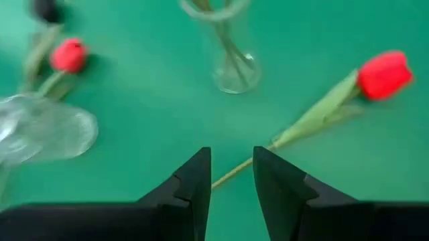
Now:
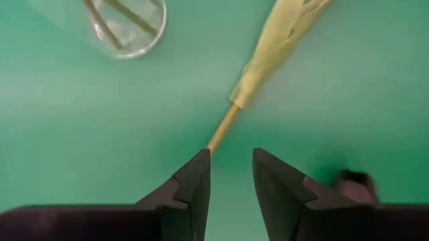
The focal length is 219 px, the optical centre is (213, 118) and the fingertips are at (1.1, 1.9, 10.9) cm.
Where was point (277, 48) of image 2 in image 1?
[315, 122]
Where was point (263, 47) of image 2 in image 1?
[307, 118]
